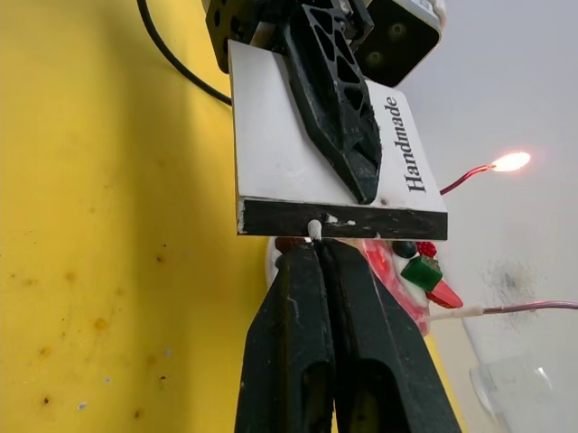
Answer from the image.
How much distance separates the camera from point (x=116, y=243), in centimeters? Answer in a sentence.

Point (x=116, y=243) has a depth from the camera of 15.3 centimeters.

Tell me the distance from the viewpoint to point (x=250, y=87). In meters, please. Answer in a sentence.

In camera coordinates, point (x=250, y=87) has a depth of 0.112 meters.

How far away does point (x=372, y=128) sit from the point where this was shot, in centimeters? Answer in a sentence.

Point (x=372, y=128) lies at roughly 11.4 centimeters from the camera.

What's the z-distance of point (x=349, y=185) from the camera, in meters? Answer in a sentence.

In camera coordinates, point (x=349, y=185) has a depth of 0.107 meters.

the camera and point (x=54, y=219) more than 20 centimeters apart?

no

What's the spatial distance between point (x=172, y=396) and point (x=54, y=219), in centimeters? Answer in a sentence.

Point (x=172, y=396) and point (x=54, y=219) sit about 8.5 centimeters from each other.

